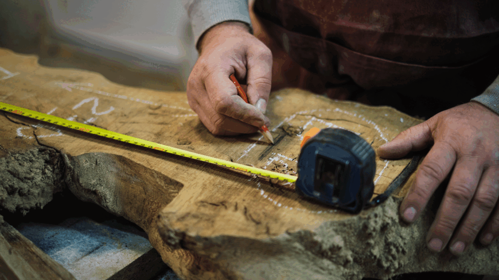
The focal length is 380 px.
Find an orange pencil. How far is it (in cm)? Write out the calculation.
Location: (245, 99)
Edges: (231, 75), (273, 144)
Span in pixels = √((273 − 231)² + (144 − 75)²) = 81 px
True span ≈ 7.9 cm
Distance from the camera = focal length × true span ÷ span in pixels = 380 × 7.9 ÷ 81 = 37.1 cm
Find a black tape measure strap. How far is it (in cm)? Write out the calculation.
Location: (395, 182)
Edges: (368, 208), (420, 155)
Span in pixels = √((420 − 368)² + (208 − 155)²) = 74 px
True span ≈ 6.2 cm
Distance from the camera = focal length × true span ÷ span in pixels = 380 × 6.2 ÷ 74 = 31.8 cm
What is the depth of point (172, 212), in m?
0.281
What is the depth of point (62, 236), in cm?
39.0
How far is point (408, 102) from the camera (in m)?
0.504
